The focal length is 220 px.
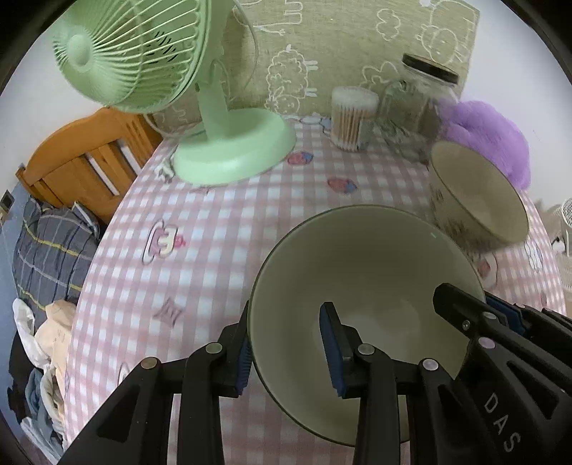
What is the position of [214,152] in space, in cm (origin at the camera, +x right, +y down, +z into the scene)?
(-8.9, -11.6, 23.5)

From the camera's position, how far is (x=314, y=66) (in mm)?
234

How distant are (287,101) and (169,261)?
29.3 cm

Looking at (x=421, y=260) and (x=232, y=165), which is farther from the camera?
(x=232, y=165)

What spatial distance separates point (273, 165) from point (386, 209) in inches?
6.59

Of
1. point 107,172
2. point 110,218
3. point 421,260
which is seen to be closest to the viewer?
point 421,260

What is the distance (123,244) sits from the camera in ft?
0.66

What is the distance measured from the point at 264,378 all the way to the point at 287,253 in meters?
0.06

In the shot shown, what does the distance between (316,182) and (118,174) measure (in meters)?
0.52

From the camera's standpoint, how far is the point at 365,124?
0.22 metres

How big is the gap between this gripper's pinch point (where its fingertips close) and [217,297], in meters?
0.07

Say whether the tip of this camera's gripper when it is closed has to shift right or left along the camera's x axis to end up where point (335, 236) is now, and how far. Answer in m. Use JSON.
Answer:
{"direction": "right", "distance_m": 0.026}

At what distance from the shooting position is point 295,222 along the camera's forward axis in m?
0.20

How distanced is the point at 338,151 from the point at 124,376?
0.34 m

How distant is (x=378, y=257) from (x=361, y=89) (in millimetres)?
217

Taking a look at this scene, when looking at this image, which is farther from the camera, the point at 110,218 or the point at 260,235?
the point at 110,218

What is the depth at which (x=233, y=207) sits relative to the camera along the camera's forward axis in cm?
21.4

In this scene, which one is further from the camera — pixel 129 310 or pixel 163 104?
pixel 129 310

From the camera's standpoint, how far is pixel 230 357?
71 mm

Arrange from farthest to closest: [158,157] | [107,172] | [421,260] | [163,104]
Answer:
[107,172] > [158,157] > [163,104] > [421,260]

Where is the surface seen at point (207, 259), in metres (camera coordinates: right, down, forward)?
(-0.072, 0.009, 0.187)

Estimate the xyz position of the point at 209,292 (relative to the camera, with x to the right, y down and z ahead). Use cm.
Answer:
(-6.5, 3.5, 17.1)

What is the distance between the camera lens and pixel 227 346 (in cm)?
7.7

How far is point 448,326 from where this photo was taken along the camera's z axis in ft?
0.34

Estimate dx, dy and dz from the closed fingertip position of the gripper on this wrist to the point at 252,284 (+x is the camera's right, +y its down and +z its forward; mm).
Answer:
(-29, -7, 43)

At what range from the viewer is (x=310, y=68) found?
0.24 meters

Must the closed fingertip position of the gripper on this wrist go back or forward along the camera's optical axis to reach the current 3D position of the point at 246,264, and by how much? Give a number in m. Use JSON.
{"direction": "forward", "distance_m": 0.052}
